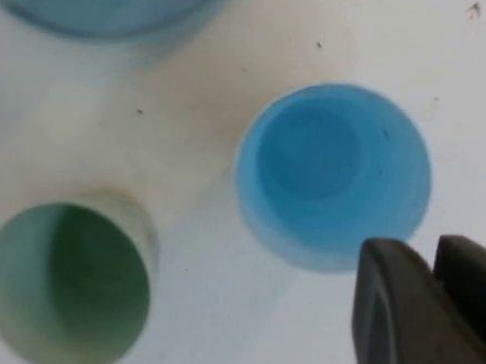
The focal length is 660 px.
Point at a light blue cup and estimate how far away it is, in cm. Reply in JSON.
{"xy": [333, 166], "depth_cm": 35.9}
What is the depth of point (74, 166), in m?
0.393
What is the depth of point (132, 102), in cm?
38.0
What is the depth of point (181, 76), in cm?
37.1
